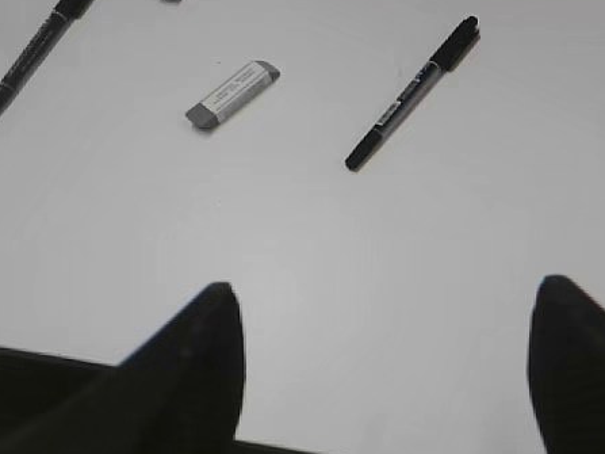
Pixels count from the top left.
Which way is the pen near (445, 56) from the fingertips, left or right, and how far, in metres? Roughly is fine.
Seen from the wrist camera, the pen near (445, 56) is offset from the fingertips by 0.04m to the right.
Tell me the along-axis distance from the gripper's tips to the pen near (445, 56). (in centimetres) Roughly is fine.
The axial distance from the jaws to the pen near (445, 56) is 32cm.
